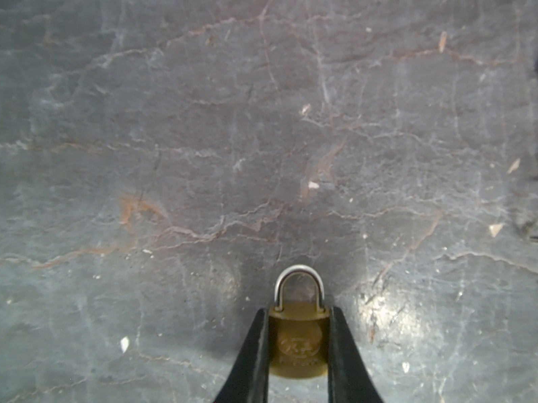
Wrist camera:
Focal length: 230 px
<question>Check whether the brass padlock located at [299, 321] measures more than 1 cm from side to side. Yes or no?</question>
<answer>yes</answer>
